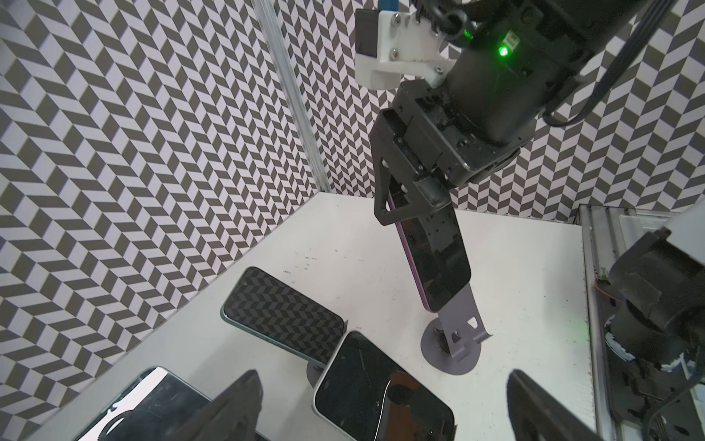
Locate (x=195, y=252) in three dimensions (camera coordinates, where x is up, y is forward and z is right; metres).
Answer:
(-0.026, 0.556, -0.415)

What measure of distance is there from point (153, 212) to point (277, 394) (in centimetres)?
41.3

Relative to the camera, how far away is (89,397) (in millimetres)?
407

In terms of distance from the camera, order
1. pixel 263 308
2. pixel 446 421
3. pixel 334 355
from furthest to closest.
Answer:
pixel 263 308 > pixel 446 421 > pixel 334 355

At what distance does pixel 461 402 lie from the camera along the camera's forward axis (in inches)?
12.09

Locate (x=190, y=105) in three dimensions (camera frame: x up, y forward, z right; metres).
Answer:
(0.258, 0.503, -0.385)

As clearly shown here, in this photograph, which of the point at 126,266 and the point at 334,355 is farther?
the point at 126,266

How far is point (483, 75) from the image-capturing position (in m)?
0.128

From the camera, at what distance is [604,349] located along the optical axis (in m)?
0.315

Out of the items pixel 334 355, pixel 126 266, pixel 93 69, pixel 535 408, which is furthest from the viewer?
pixel 126 266

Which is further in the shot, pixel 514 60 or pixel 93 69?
pixel 93 69

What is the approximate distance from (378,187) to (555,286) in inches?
14.61

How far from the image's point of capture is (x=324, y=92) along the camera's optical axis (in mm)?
663

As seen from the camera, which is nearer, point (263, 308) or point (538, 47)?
point (538, 47)

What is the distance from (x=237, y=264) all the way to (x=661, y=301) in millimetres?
711

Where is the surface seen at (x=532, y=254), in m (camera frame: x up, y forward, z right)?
(-0.023, 0.458, 0.283)

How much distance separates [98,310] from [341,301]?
43.2 cm

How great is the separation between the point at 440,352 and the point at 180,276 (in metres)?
0.558

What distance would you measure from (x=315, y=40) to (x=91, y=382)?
2.603ft

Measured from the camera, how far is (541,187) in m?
0.549

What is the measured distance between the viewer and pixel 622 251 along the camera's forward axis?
0.425 metres

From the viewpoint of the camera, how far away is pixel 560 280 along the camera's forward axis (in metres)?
0.408

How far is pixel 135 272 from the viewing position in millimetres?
472
